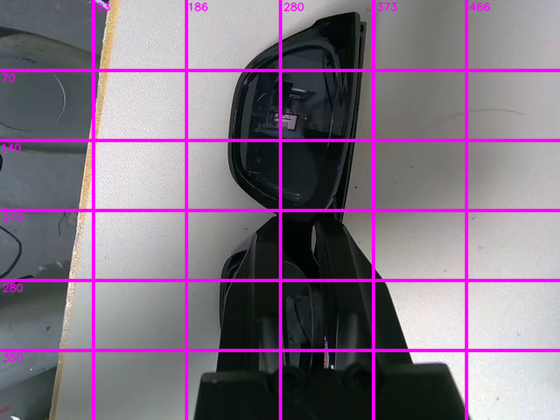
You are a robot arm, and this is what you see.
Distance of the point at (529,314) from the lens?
I'd estimate 16.3 centimetres.
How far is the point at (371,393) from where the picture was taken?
Around 6.2 centimetres.
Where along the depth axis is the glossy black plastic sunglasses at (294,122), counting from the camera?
Looks like 13.1 centimetres.
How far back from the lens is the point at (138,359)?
The camera is 16.9 centimetres from the point at (138,359).
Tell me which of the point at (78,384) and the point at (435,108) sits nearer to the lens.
The point at (435,108) is closer.
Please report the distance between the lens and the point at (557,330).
Roughly 16.4 centimetres.
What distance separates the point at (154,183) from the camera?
15.7 centimetres or so.
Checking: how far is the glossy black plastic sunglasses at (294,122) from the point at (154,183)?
It's about 7.1 centimetres.
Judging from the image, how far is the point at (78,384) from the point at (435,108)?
Straight line: 21.7 centimetres.
